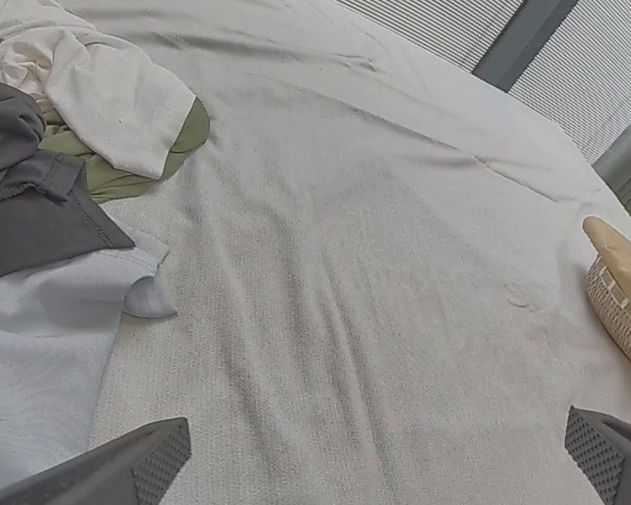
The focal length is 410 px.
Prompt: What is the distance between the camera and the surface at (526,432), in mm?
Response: 321 mm

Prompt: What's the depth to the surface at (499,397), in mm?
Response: 336 mm

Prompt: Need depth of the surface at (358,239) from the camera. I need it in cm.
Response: 39.2 cm

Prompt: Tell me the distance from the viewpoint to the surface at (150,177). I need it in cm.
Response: 32.3 cm

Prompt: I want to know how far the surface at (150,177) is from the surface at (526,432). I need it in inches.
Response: 15.4 in

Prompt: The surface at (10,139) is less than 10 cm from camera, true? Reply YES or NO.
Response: NO

